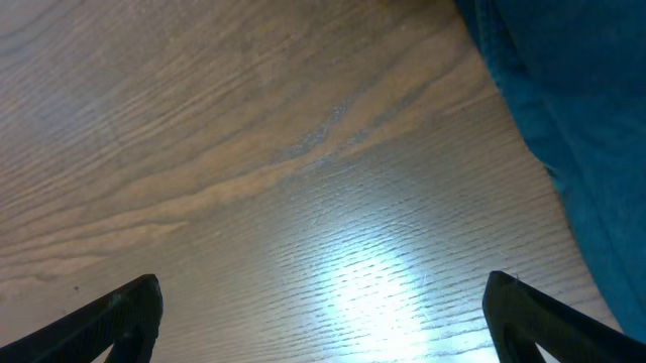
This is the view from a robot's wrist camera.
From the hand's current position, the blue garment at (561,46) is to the right.
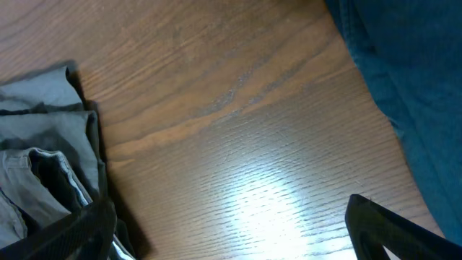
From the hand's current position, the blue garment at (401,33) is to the right.
